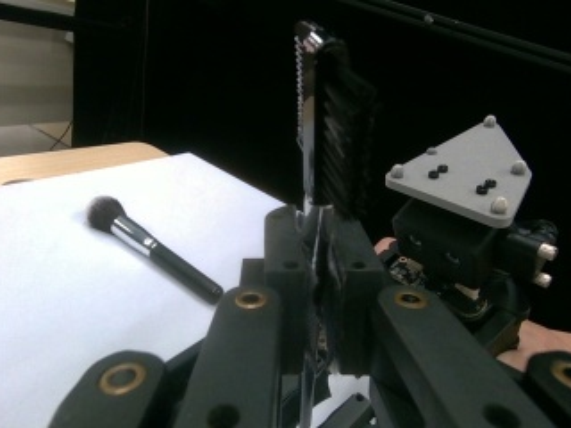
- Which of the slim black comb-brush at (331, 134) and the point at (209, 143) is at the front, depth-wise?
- The slim black comb-brush at (331, 134).
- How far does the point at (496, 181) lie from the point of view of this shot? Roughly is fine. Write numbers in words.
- Eighteen centimetres.
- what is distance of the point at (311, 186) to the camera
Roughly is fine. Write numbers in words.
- Nine centimetres.
